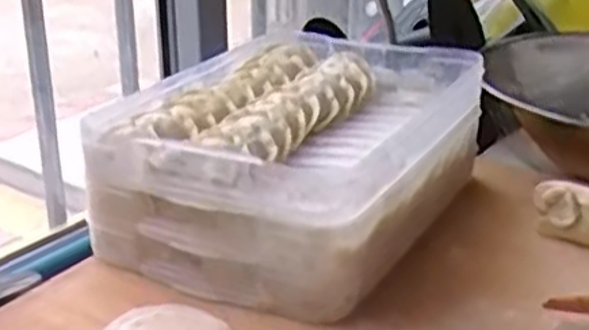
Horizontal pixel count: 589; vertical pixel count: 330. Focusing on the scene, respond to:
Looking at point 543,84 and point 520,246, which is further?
point 543,84

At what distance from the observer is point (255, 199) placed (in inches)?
19.80

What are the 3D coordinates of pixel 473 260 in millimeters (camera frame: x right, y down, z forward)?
(120, 64, 584)

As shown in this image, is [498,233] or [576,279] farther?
[498,233]

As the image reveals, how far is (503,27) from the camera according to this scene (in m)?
0.97

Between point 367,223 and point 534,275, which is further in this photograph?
point 534,275

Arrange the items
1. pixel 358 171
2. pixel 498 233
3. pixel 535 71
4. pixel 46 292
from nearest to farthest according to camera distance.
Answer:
1. pixel 358 171
2. pixel 46 292
3. pixel 498 233
4. pixel 535 71

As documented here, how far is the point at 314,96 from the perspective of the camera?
2.106ft

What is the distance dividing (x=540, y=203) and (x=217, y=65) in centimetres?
26.6

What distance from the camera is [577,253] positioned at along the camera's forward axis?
590 millimetres

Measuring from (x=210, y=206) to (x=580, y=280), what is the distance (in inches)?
9.54

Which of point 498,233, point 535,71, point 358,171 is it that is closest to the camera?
point 358,171

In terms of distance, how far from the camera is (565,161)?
68.9 cm

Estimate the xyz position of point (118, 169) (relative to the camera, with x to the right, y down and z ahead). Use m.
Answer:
(-0.112, 0.003, 0.554)

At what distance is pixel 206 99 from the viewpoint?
0.63 metres

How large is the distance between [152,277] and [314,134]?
0.501 ft

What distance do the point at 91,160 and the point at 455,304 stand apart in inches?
9.70

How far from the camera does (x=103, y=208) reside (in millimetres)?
567

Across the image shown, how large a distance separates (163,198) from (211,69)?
16.6cm

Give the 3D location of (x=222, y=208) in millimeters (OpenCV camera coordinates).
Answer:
(-43, 26, 517)

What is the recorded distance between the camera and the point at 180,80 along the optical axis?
64.3 centimetres

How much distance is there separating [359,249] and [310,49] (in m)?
0.27

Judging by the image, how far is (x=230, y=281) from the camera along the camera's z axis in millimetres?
529
